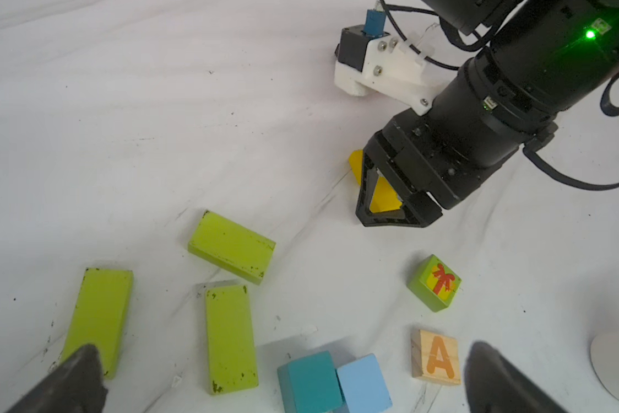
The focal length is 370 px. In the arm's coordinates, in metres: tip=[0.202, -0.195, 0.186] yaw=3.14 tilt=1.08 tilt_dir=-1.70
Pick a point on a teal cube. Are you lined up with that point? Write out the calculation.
Teal cube: pixel (309, 385)
Going straight down, the gripper lands at: (217, 405)
Offset right in the image ≈ 0.052 m
Offset up in the image ≈ 0.008 m
Image right, in the arm's axes = (cos(yaw), sin(yaw)) = (cos(3.14), sin(3.14)) = (-1.000, 0.002)
Image up, in the arm's axes = (-sin(yaw), cos(yaw)) = (-0.002, -1.000)
Move = offset right × image right + offset up × image up = 0.052 × (-1.000, 0.002) + 0.008 × (-0.002, -1.000) = (-0.052, -0.008) m
New position = tip + move = (0.202, -0.195) + (-0.052, -0.008) = (0.150, -0.203) m
Length of the move = √((-0.052)² + (-0.008)²) = 0.053 m
Lined up (within 0.02 m)? 0.053 ≥ 0.02, so no
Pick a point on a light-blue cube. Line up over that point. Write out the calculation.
Light-blue cube: pixel (363, 387)
Going straight down, the gripper lands at: (217, 405)
Offset right in the image ≈ 0.087 m
Offset up in the image ≈ 0.007 m
Image right, in the arm's axes = (cos(yaw), sin(yaw)) = (cos(3.14), sin(3.14)) = (-1.000, 0.002)
Image up, in the arm's axes = (-sin(yaw), cos(yaw)) = (-0.002, -1.000)
Move = offset right × image right + offset up × image up = 0.087 × (-1.000, 0.002) + 0.007 × (-0.002, -1.000) = (-0.087, -0.007) m
New position = tip + move = (0.202, -0.195) + (-0.087, -0.007) = (0.115, -0.202) m
Length of the move = √((-0.087)² + (-0.007)²) = 0.087 m
Lined up already (within 0.02 m)? 0.087 ≥ 0.02, so no
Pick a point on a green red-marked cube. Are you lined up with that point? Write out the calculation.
Green red-marked cube: pixel (434, 283)
Going straight down, the gripper lands at: (217, 405)
Offset right in the image ≈ 0.161 m
Offset up in the image ≈ 0.075 m
Image right, in the arm's axes = (cos(yaw), sin(yaw)) = (cos(3.14), sin(3.14)) = (-1.000, 0.002)
Image up, in the arm's axes = (-sin(yaw), cos(yaw)) = (-0.002, -1.000)
Move = offset right × image right + offset up × image up = 0.161 × (-1.000, 0.002) + 0.075 × (-0.002, -1.000) = (-0.161, -0.075) m
New position = tip + move = (0.202, -0.195) + (-0.161, -0.075) = (0.041, -0.270) m
Length of the move = √((-0.161)² + (-0.075)²) = 0.178 m
Lined up (within 0.02 m)? 0.178 ≥ 0.02, so no
